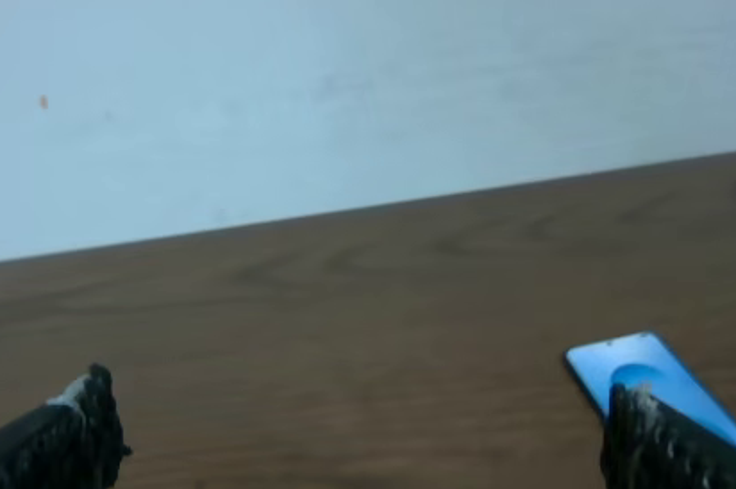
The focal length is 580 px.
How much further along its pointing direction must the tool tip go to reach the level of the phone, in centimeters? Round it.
26

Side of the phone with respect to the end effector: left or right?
right

